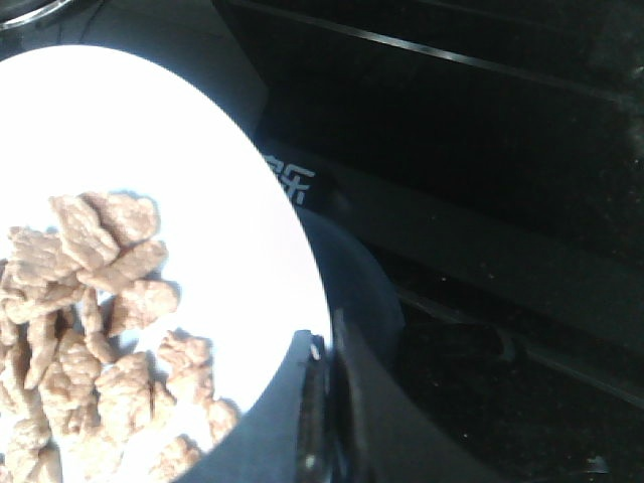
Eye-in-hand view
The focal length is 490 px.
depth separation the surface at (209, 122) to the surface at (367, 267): 6.8cm
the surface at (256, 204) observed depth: 10.5cm
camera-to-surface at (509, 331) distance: 17.6cm
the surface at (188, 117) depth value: 10.3cm
